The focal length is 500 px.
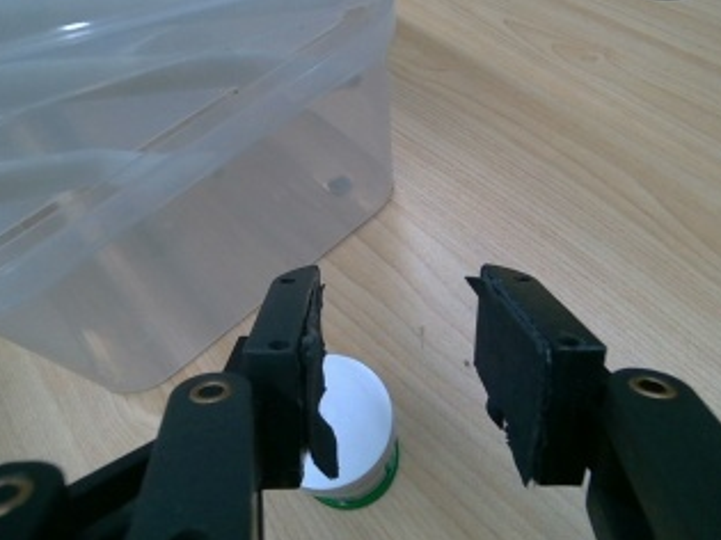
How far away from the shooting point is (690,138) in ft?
0.833

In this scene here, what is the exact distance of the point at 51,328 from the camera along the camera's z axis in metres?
0.157

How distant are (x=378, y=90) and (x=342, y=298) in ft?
0.297

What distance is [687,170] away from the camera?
24.3 cm

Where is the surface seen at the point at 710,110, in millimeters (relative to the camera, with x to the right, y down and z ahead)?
(185, -84, 262)

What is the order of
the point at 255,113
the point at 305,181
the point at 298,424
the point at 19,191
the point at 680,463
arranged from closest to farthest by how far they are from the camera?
the point at 680,463 < the point at 298,424 < the point at 255,113 < the point at 305,181 < the point at 19,191

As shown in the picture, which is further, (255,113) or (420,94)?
(420,94)

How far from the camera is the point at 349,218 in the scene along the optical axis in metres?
0.234

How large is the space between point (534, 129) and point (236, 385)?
0.805ft

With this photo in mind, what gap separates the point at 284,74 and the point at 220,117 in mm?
24

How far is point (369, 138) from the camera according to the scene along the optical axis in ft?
0.679

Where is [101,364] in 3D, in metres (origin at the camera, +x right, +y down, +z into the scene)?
(-0.098, 0.036, 0.187)

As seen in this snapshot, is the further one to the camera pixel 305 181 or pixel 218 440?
pixel 305 181

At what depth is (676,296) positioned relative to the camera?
0.210 m

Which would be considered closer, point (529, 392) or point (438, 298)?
point (529, 392)

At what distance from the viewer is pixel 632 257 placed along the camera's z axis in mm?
222

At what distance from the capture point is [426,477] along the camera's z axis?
0.601 ft

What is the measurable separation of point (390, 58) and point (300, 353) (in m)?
0.279

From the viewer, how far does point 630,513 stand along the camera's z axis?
62 millimetres

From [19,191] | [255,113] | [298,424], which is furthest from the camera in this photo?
[19,191]

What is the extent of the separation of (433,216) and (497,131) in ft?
0.220

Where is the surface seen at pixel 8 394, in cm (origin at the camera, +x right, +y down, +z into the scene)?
(-15.7, 5.6, 21.9)

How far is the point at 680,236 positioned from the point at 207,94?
273 mm
